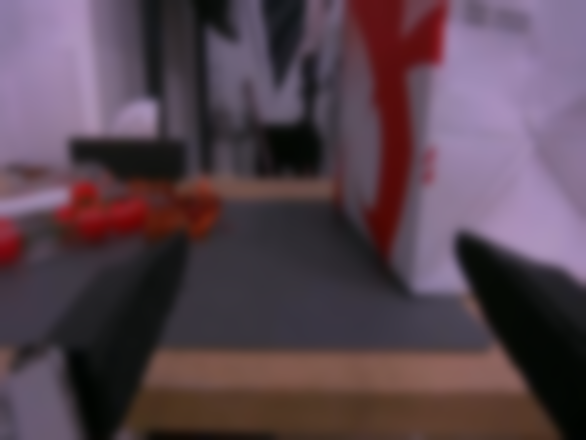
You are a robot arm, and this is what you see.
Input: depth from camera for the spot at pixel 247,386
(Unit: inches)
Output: 6.5 inches.
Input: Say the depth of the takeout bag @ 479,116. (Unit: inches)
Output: 9.2 inches.
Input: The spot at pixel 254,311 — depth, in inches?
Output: 9.1 inches.
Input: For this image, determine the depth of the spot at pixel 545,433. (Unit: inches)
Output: 6.3 inches.
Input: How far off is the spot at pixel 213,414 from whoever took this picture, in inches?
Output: 6.6 inches.
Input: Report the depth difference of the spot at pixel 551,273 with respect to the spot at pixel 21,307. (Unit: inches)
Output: -6.0 inches.
